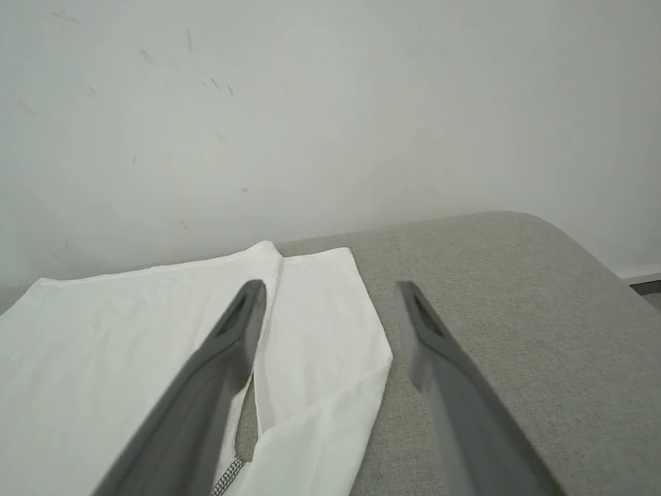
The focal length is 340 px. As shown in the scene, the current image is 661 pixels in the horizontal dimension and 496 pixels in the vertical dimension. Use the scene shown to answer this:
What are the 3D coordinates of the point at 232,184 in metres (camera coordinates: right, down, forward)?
(-0.163, -0.105, 0.564)

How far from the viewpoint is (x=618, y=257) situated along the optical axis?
69.2 centimetres

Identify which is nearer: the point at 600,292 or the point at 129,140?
the point at 600,292

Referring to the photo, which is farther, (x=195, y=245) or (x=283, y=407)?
(x=195, y=245)

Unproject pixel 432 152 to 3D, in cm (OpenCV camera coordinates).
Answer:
(16.4, -15.3, 54.7)

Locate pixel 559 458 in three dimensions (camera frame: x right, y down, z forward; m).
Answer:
(0.149, 0.137, 0.214)

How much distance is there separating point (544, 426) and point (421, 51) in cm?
45.4

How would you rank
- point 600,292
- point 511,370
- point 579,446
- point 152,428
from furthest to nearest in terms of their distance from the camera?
point 600,292
point 511,370
point 579,446
point 152,428

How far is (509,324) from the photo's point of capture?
0.307m

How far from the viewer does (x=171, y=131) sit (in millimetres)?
509

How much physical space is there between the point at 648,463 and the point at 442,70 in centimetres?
47.4

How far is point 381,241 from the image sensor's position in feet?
1.496

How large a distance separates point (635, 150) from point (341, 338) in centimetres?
61.8

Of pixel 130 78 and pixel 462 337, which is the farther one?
pixel 130 78

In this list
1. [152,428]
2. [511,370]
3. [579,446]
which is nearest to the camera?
[152,428]

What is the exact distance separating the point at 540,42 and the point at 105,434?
667 millimetres

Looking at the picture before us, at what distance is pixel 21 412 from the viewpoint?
29.2 cm

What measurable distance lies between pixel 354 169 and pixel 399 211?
4.59 inches

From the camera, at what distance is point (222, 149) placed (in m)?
0.529

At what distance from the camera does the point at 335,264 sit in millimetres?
415

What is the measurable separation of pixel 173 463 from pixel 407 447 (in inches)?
8.46

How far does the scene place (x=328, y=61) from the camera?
46.2 cm

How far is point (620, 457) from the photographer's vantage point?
211 mm
